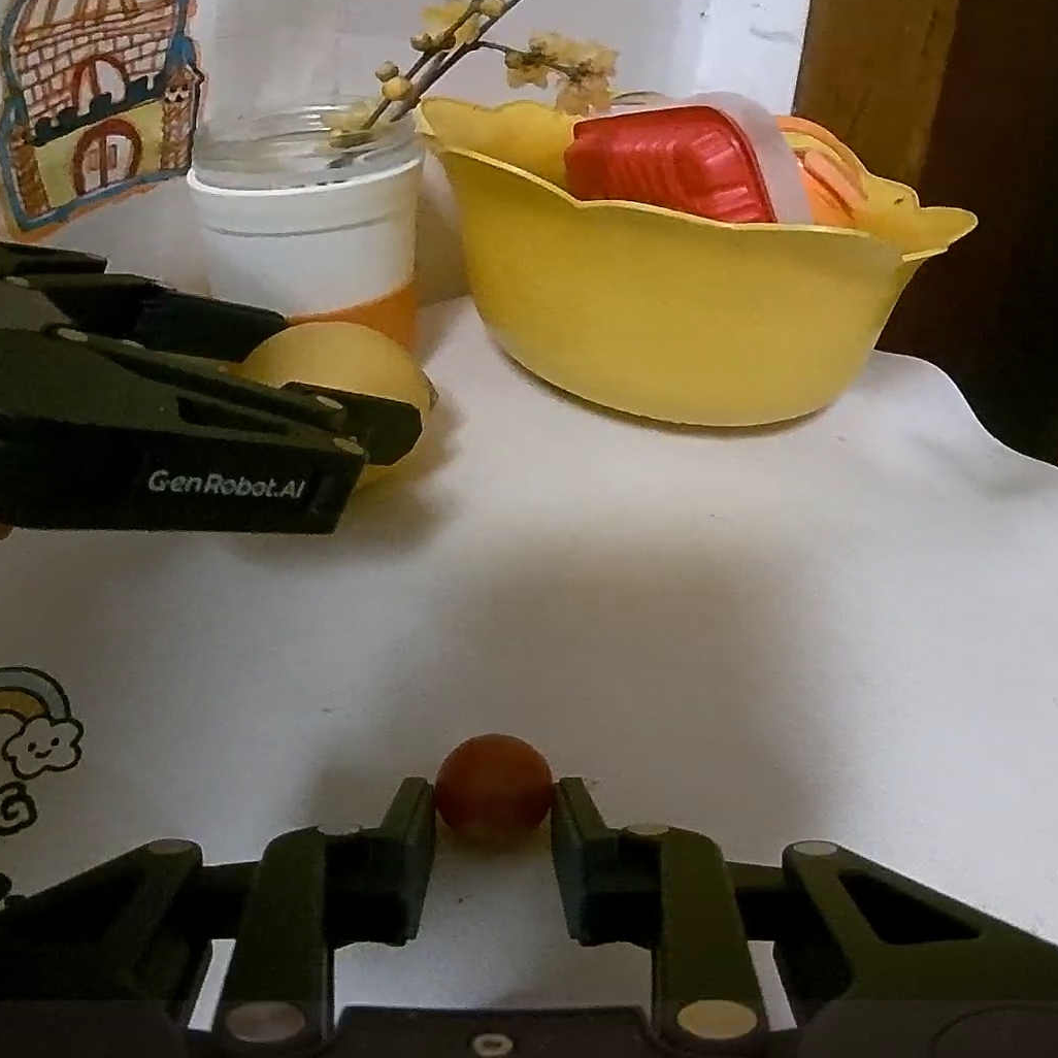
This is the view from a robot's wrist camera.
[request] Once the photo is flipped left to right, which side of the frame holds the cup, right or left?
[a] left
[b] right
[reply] b
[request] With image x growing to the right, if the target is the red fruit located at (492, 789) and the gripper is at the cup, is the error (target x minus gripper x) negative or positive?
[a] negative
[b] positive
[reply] b
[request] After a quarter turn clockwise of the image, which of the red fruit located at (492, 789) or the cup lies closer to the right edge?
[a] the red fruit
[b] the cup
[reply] b
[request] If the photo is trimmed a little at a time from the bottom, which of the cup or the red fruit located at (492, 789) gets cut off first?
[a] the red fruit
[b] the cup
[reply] a
